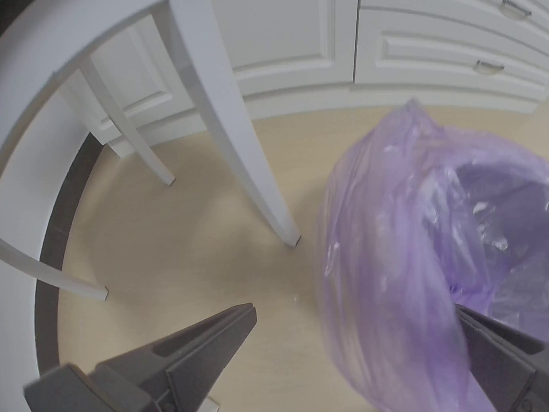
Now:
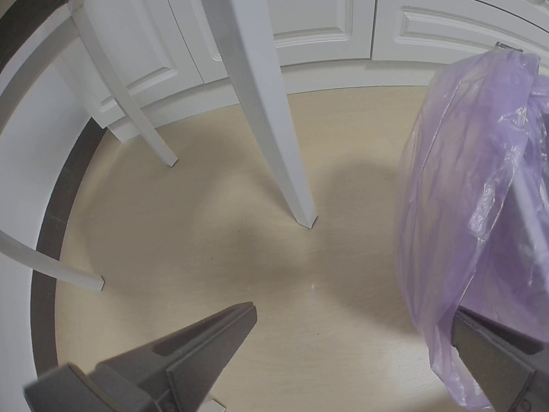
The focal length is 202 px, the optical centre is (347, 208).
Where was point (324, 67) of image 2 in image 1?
[310, 90]
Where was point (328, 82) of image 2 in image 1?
[314, 104]
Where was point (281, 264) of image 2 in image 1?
[268, 279]
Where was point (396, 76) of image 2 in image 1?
[379, 96]
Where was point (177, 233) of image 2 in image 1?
[175, 249]
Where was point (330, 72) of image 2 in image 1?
[316, 96]
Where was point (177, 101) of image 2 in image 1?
[173, 121]
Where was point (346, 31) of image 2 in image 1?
[329, 57]
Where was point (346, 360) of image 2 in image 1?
[324, 364]
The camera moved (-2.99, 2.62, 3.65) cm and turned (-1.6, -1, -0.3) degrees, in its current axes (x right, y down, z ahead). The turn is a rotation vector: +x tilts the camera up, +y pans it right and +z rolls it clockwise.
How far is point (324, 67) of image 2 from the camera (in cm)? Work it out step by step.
Same point in image 1: (310, 90)
Lens distortion: too large to triangulate
Depth by eye ≈ 42.1 cm
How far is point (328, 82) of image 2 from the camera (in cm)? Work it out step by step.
Same point in image 1: (314, 104)
Lens distortion: too large to triangulate
Depth by eye ≈ 46.3 cm
